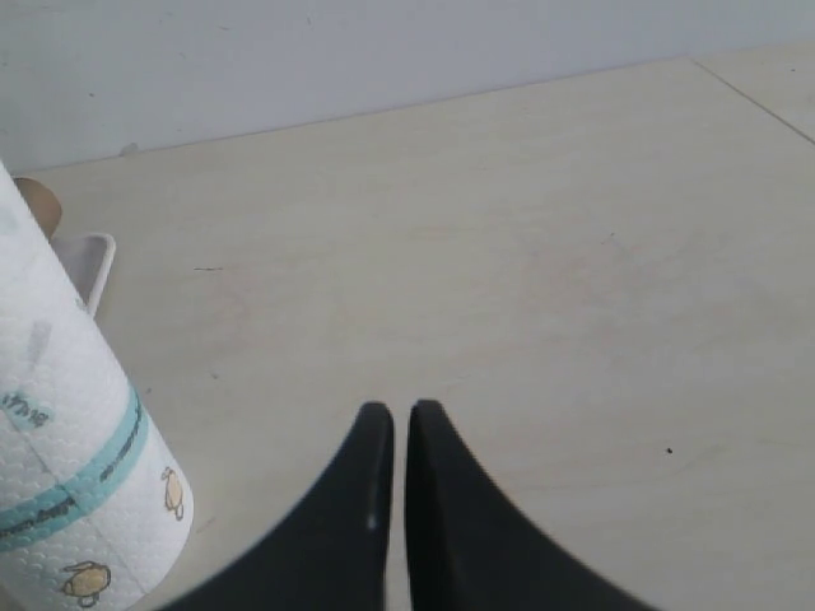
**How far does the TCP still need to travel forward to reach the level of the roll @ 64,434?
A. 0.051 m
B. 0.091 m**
B

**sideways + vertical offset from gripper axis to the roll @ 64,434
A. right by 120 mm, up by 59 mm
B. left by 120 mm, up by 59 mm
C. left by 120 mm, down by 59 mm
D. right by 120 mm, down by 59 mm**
C

